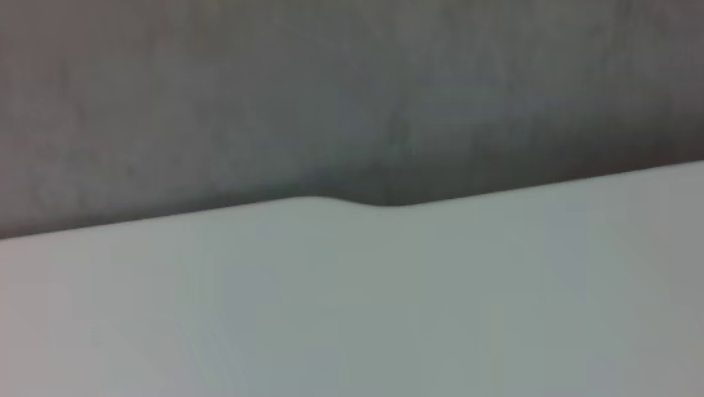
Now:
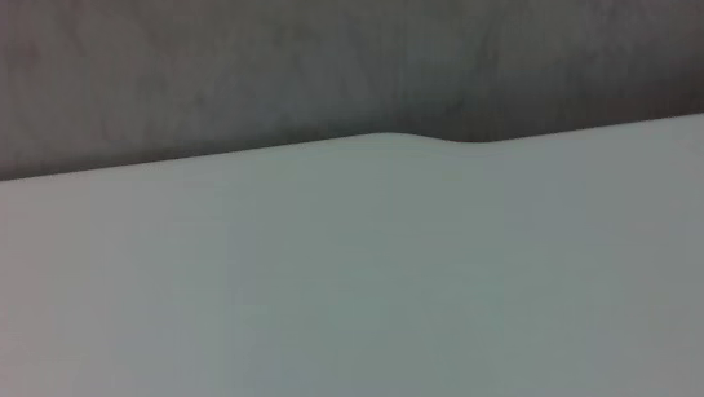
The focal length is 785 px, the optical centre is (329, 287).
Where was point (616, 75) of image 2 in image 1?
[518, 143]
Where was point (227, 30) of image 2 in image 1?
[154, 107]
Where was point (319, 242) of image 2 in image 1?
[239, 309]
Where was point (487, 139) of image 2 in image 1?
[403, 200]
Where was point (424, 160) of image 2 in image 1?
[339, 228]
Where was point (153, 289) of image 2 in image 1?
[80, 357]
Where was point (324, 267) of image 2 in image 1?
[243, 333]
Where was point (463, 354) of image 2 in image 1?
out of view
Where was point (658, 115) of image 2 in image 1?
[558, 178]
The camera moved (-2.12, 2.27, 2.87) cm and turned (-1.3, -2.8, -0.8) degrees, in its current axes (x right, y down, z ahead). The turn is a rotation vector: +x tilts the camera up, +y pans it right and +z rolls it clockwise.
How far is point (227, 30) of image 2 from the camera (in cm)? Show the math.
Same point in image 1: (154, 107)
Lens distortion: small
Without the rotation = (154, 107) rotated by (1.3, 2.8, 0.8) degrees = (196, 88)
Disparity in y = 88 - 30 = 58 px
Pixels from centre = 88 - 287 = -199 px
Depth = (focal length · move down - pixels from centre · move ahead) / disparity = (785 · 2.27 - (-199) · 2.87) / 58 = (1781.95 - (-571.13)) / 58 = 2353.08 / 58 = 40.6 cm
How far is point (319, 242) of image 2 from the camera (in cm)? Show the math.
Same point in image 1: (239, 309)
Lens distortion: small
Without the rotation = (239, 309) rotated by (1.3, 2.8, 0.8) degrees = (278, 290)
Disparity in y = 290 - 242 = 48 px
Pixels from centre = 290 - 287 = 3 px
Depth = (focal length · move down - pixels from centre · move ahead) / disparity = (785 · 2.27 - 3 · 2.87) / 48 = (1781.95 - 8.61) / 48 = 1773.34 / 48 = 36.9 cm
